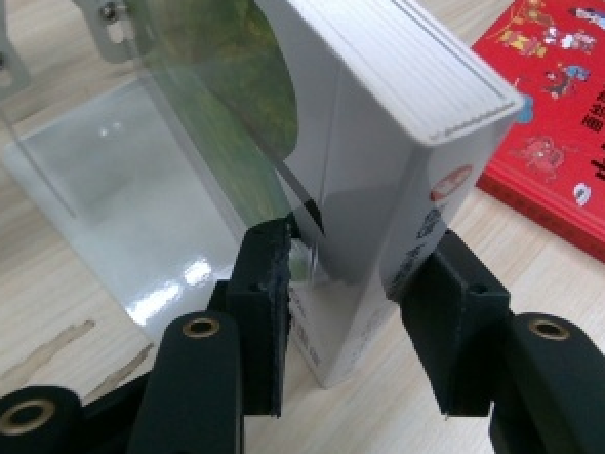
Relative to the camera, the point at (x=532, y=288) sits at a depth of 0.180 metres.
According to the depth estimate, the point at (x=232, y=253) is 0.182 metres from the camera.
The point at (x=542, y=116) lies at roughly 0.217 metres from the camera.
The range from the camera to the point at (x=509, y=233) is 0.194 metres.
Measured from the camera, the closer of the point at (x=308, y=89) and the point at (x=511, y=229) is the point at (x=308, y=89).
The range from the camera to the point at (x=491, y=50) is 0.242 metres.
